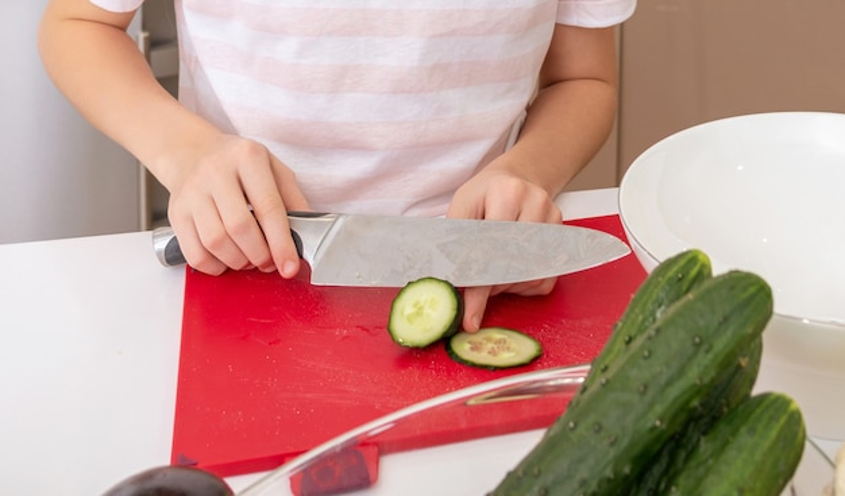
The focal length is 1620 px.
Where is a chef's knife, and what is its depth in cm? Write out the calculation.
Position in the image: (432, 248)
Endpoints: (157, 248), (627, 252)
Size in pixels = √((627 − 157)² + (252 − 248)²) = 470 px
Actual size ≈ 31.4 cm
Distance from the camera = focal length × actual size ÷ size in pixels = 1620 × 31.4 ÷ 470 = 108.2 cm
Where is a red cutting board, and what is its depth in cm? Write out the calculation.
Position in the image: (350, 357)
Endpoints: (180, 390), (625, 305)
Size in pixels = √((625 − 180)² + (390 − 305)²) = 453 px
Actual size ≈ 28.9 cm
Distance from the camera = focal length × actual size ÷ size in pixels = 1620 × 28.9 ÷ 453 = 103.4 cm
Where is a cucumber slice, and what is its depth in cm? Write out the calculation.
Position in the image: (494, 348)
Endpoints: (446, 347), (541, 349)
Size in pixels = √((541 − 446)² + (349 − 347)²) = 95 px
Actual size ≈ 6.1 cm
Distance from the camera = focal length × actual size ÷ size in pixels = 1620 × 6.1 ÷ 95 = 104.0 cm
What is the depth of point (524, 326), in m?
1.065
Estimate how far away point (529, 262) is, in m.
1.069
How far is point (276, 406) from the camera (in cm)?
98.7
